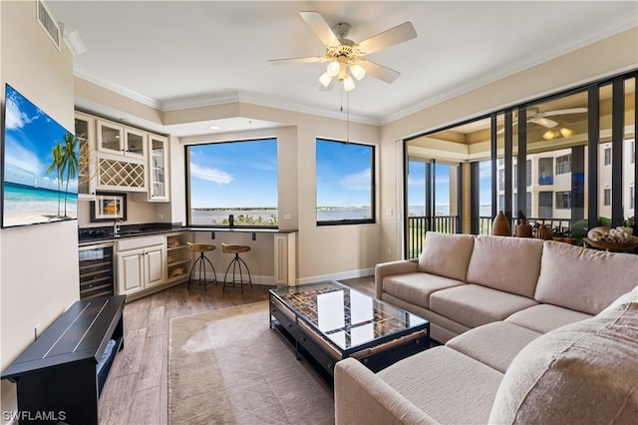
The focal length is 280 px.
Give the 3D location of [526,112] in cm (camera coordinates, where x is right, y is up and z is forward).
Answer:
(234, 113, 321)

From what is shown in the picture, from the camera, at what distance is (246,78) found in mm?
3416

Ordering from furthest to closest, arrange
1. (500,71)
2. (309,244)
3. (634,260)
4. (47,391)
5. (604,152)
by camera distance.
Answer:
1. (309,244)
2. (500,71)
3. (604,152)
4. (634,260)
5. (47,391)

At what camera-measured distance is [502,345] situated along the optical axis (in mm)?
1603

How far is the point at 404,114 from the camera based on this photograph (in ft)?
15.0

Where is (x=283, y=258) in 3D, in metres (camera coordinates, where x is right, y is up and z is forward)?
(-0.53, -0.69, 4.24)

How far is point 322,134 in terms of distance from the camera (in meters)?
4.61

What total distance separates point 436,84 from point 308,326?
329 centimetres

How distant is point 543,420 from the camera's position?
0.57m

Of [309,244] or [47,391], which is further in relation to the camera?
[309,244]

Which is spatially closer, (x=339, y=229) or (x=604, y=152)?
(x=604, y=152)

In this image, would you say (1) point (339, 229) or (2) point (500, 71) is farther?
(1) point (339, 229)

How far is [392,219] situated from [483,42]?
9.34 ft

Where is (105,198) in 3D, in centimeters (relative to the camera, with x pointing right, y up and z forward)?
(-303, 20, 404)

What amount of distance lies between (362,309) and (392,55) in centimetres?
251

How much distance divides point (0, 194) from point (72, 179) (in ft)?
3.31

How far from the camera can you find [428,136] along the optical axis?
458 centimetres

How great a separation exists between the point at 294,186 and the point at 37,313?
10.3 ft

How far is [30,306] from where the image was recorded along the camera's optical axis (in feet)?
6.01

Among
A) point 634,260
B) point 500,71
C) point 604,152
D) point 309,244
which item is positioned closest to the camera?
point 634,260

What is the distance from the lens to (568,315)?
1.98 meters

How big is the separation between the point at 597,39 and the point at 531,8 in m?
0.86

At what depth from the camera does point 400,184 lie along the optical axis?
15.9 ft
